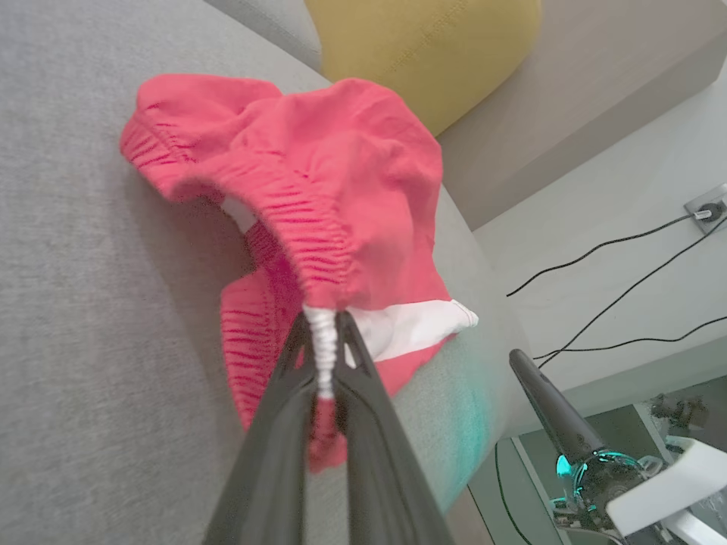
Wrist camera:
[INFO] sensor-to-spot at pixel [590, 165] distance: 104.9cm
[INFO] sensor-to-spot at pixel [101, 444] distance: 10.6cm
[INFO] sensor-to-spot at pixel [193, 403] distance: 13.5cm
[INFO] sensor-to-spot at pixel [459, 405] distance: 32.9cm
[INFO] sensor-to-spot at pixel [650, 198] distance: 98.1cm
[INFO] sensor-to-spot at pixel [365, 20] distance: 70.2cm
